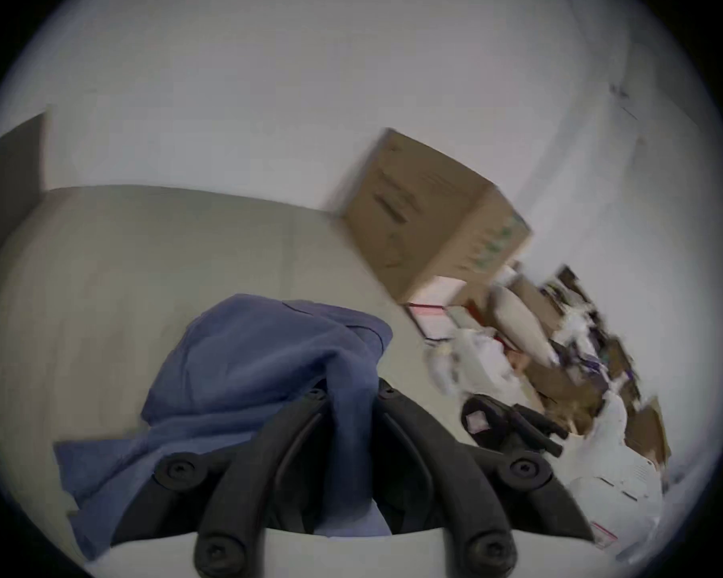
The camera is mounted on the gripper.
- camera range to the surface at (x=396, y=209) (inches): 29.9
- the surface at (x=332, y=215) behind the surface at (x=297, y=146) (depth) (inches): 12.8
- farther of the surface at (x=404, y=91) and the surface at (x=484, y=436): surface at (x=404, y=91)
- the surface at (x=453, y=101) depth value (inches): 32.2
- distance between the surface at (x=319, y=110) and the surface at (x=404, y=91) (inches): 15.3
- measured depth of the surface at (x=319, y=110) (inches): 26.9
